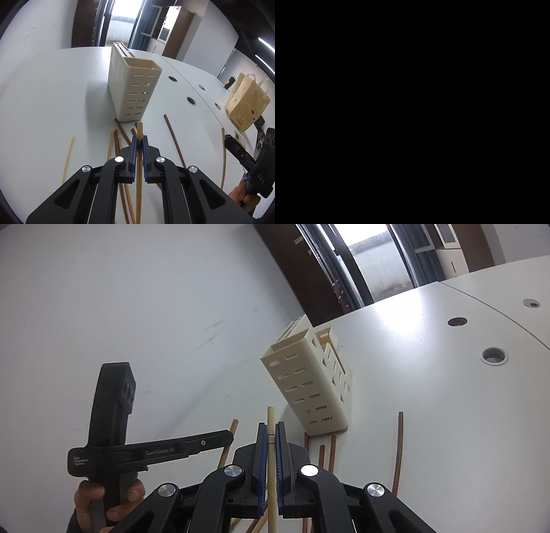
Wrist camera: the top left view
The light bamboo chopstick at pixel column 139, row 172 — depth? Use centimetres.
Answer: Roughly 10.4 cm from the viewpoint.
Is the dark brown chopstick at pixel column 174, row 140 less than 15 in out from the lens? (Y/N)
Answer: Y
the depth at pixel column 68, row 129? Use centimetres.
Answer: Its depth is about 19.4 cm.
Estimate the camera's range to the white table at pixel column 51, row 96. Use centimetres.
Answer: Around 23.2 cm.
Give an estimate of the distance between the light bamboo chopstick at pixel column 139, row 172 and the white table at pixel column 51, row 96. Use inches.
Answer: My estimate is 12.2 in.
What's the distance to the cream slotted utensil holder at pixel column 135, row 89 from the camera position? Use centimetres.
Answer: The depth is 18.9 cm.
